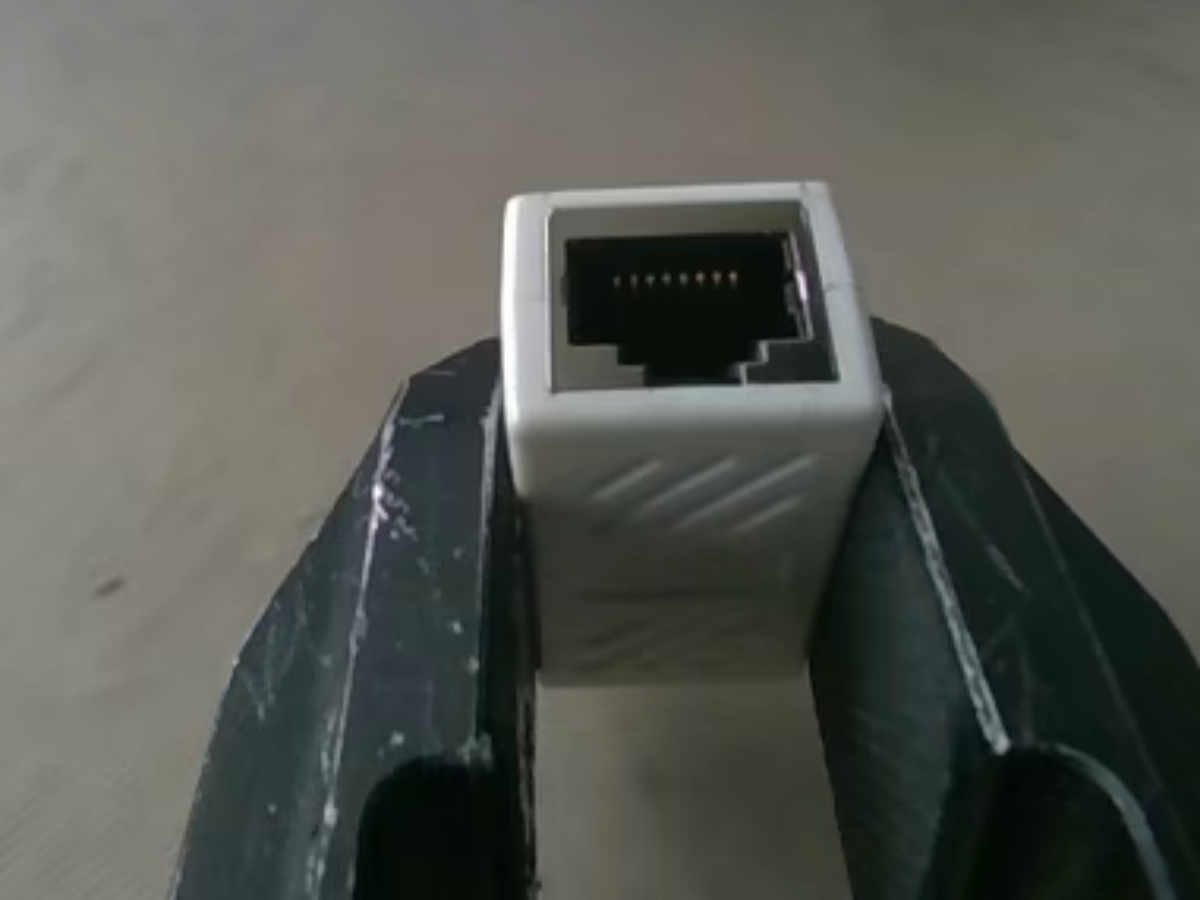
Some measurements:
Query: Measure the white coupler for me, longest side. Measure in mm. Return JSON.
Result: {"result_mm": 33}
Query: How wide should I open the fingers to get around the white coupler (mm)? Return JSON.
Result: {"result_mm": 21}
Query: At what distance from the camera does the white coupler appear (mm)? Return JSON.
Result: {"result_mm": 70}
